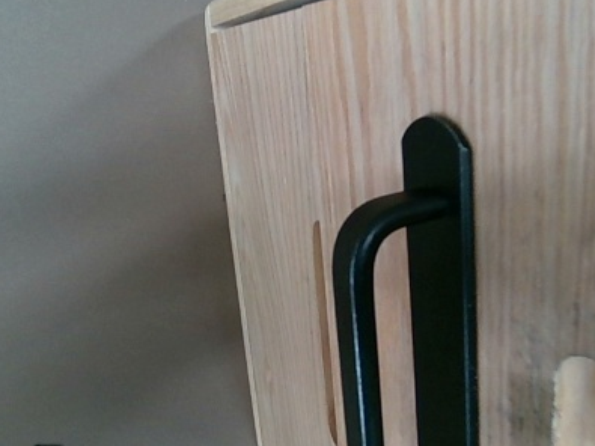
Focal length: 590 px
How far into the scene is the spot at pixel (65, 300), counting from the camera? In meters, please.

0.352

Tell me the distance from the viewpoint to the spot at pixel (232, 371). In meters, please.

0.416

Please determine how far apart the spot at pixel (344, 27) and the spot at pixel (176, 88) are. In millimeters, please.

177

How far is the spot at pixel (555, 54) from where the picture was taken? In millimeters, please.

128

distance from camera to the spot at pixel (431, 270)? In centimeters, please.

17.5

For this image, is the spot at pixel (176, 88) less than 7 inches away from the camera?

Nope

